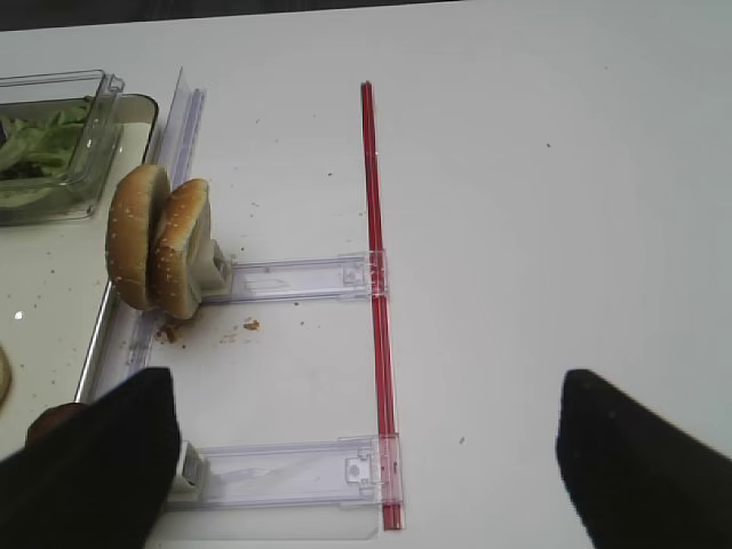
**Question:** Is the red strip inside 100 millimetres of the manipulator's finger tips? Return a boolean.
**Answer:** false

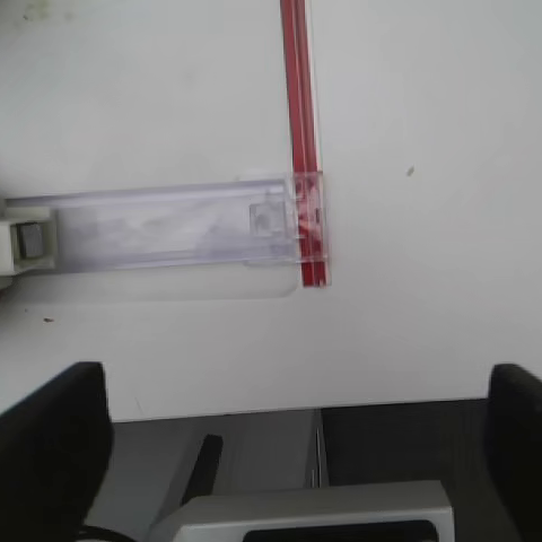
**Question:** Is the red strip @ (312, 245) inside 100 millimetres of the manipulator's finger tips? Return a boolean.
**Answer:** false

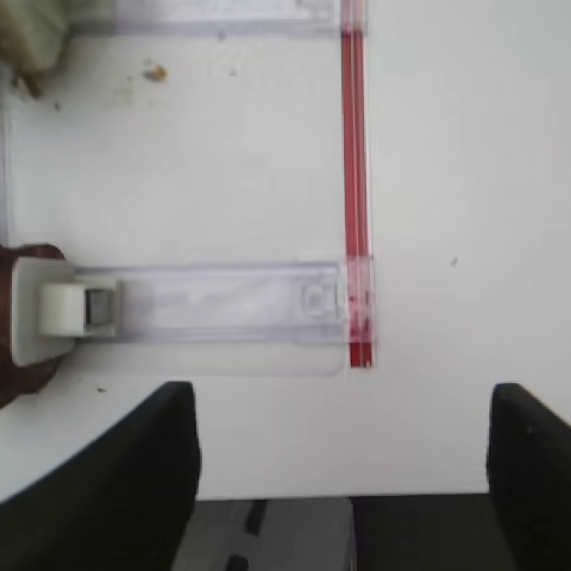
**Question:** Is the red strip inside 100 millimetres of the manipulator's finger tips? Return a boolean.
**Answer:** false

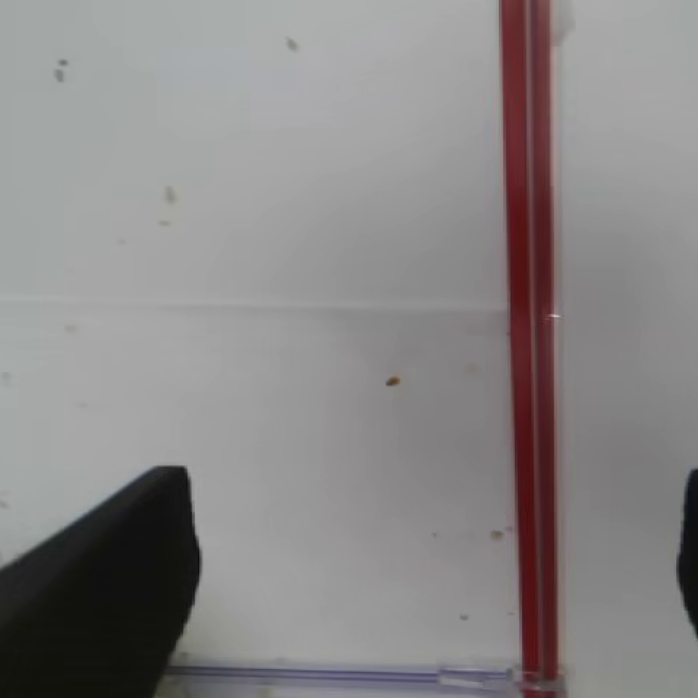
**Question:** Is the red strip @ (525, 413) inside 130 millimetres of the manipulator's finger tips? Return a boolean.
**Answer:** true

